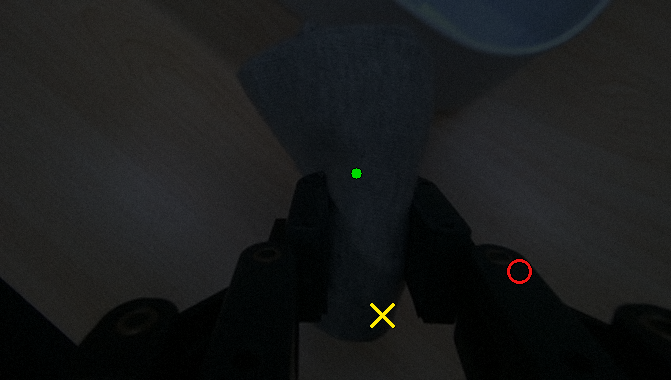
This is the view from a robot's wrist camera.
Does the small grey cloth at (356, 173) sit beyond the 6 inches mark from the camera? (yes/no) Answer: no
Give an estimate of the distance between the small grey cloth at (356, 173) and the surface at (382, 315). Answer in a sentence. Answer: The straight-line distance between the small grey cloth at (356, 173) and the surface at (382, 315) is 1.5 inches.
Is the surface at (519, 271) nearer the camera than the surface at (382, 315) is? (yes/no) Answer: yes
